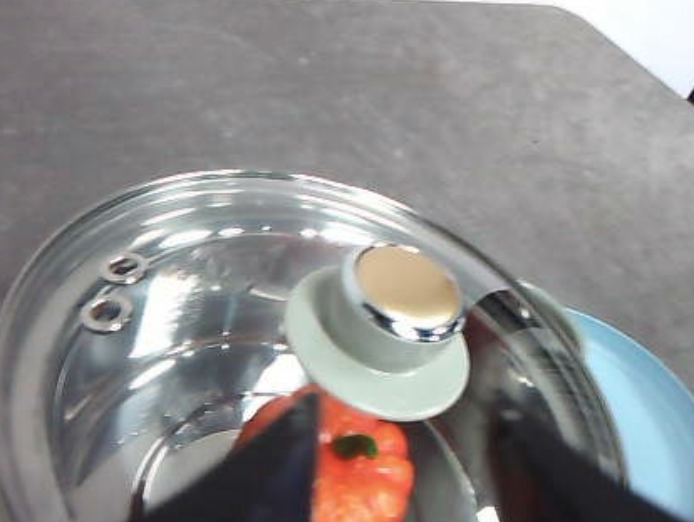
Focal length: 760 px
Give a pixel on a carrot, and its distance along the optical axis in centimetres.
I don't see the carrot anywhere in the frame.
Please compare pixel (471, 271) and pixel (7, 234) and say which is nearer to the camera.
pixel (471, 271)
How far off is the lid located at (307, 363) from whoever took this picture?
25.3 centimeters
Give a pixel on the orange-red pumpkin, and its distance along the optical axis in centimetres.
(357, 487), 29.9 centimeters
